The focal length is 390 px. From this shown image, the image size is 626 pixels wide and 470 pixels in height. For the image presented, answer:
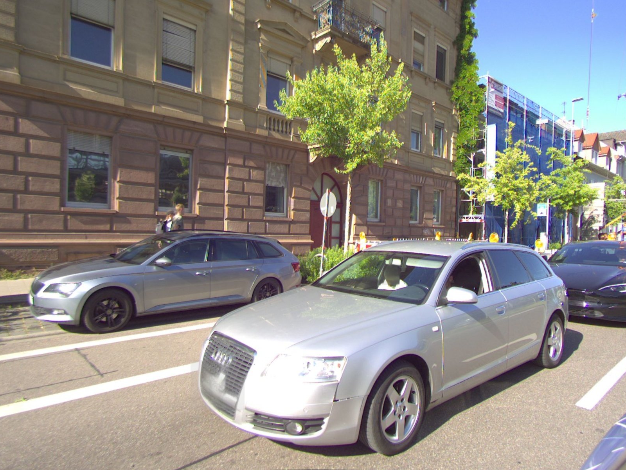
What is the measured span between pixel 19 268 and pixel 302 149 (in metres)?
9.29

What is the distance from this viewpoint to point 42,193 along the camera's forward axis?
9503mm

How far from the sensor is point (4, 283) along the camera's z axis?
834 cm

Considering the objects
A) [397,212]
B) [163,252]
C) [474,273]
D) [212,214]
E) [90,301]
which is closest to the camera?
[474,273]

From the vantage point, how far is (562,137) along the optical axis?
28724mm

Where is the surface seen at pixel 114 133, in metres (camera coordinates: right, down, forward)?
(-5.36, -2.63, 10.53)

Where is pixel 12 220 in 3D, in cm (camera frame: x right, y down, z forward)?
(-701, -32, 913)

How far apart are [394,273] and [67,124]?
9429 mm

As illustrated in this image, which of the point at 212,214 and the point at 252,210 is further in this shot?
the point at 252,210

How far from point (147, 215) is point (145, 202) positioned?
377mm

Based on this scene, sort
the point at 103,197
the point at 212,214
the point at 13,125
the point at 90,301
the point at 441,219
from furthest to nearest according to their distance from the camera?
the point at 441,219
the point at 212,214
the point at 103,197
the point at 13,125
the point at 90,301

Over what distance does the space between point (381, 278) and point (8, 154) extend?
30.2 feet

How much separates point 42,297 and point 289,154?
9.82 meters

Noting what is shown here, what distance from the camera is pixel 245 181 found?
42.9ft

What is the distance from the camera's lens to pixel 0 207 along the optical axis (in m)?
9.00

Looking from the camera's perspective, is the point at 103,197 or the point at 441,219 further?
the point at 441,219

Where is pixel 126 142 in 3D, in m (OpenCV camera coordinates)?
(-5.10, -2.44, 10.66)

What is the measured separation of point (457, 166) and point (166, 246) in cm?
1923

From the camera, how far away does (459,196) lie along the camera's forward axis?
2242cm

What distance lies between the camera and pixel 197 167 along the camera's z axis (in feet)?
39.6

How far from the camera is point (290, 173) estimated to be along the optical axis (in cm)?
1440

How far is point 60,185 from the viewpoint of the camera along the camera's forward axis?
9.73m
